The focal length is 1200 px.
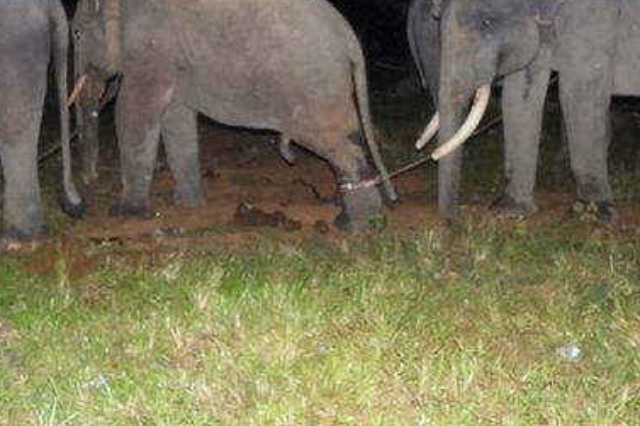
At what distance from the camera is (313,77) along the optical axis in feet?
26.0

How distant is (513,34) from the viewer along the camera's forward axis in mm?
8132

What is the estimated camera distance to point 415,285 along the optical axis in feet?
19.6

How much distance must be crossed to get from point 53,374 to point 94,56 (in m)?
4.33

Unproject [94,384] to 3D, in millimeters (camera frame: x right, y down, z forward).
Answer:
(-839, 635, 4491)

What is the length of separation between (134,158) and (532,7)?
2.93 meters

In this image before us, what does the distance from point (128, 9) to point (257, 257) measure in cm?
264

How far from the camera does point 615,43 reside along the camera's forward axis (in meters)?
8.84

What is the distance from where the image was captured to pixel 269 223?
8.13 meters

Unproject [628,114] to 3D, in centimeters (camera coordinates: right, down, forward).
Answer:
(386, -124, 1516)

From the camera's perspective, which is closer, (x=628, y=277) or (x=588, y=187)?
(x=628, y=277)

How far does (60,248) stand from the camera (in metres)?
6.94

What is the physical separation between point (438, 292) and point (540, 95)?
10.1 feet

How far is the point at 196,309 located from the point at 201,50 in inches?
130

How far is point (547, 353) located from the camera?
499 centimetres

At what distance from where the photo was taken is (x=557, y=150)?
11.6 m

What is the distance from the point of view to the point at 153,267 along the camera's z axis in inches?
257

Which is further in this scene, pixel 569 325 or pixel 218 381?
pixel 569 325

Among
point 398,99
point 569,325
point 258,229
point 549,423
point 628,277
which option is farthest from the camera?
point 398,99

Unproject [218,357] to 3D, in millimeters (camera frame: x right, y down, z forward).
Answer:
(-397, 560, 4717)

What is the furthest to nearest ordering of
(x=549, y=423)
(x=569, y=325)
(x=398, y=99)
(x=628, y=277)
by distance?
(x=398, y=99), (x=628, y=277), (x=569, y=325), (x=549, y=423)

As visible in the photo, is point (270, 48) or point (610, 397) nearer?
point (610, 397)

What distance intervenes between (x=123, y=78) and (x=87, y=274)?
2403 millimetres
